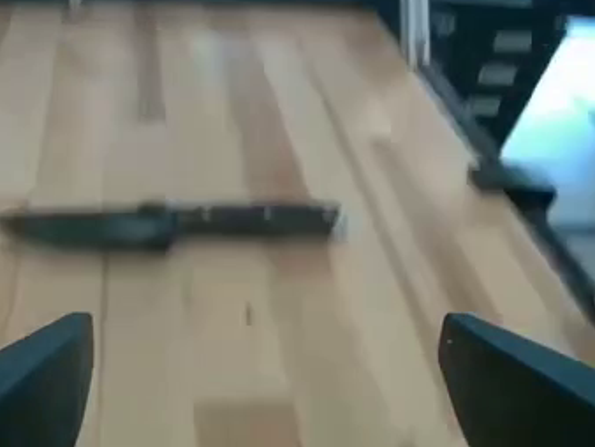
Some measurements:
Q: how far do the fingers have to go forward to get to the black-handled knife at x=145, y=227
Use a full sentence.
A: Ignoring sideways offset, the black-handled knife at x=145, y=227 is ahead of the fingertips along the tool axis by 0.206 m.
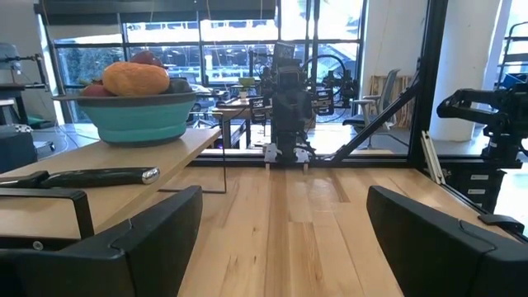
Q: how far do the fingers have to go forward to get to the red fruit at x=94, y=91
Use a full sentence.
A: Ignoring sideways offset, the red fruit at x=94, y=91 is ahead of the fingertips along the tool axis by 0.291 m.
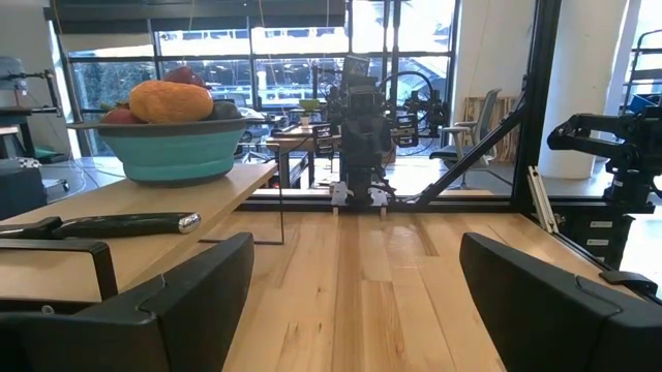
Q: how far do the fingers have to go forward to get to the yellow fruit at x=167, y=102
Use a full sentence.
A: Ignoring sideways offset, the yellow fruit at x=167, y=102 is ahead of the fingertips along the tool axis by 0.287 m.
